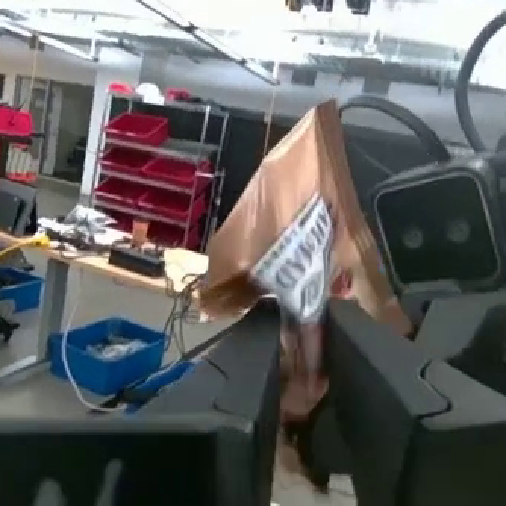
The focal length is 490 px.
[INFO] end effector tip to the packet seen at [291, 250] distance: 2 centimetres
